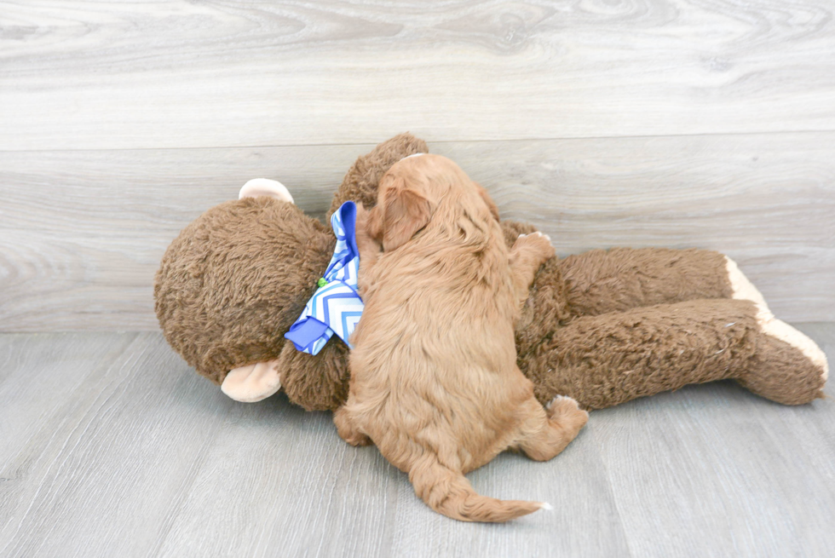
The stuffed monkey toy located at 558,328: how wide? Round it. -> 23 cm
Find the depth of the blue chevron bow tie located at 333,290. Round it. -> 63 cm
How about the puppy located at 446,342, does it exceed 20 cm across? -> nope
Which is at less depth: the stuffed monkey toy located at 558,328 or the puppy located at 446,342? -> the puppy
